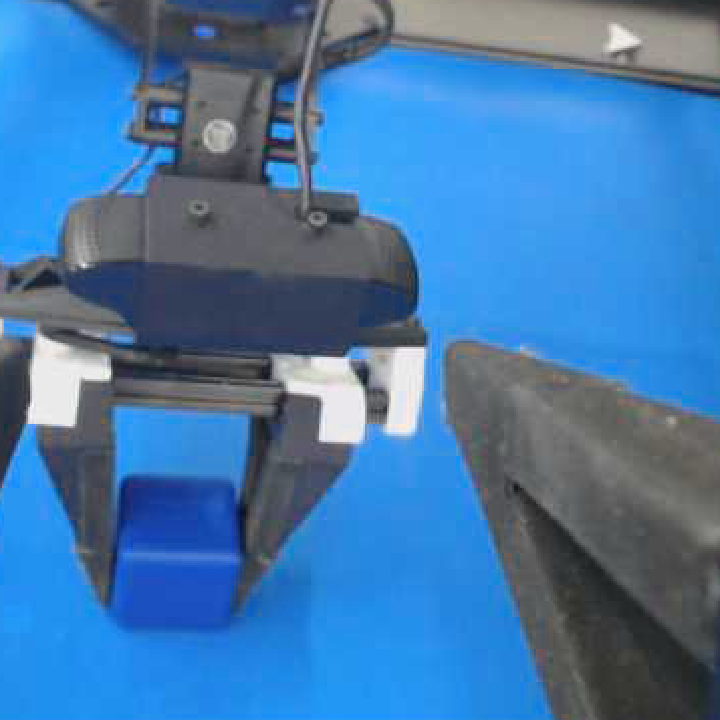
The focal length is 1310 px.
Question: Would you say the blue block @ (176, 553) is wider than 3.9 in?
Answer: nope

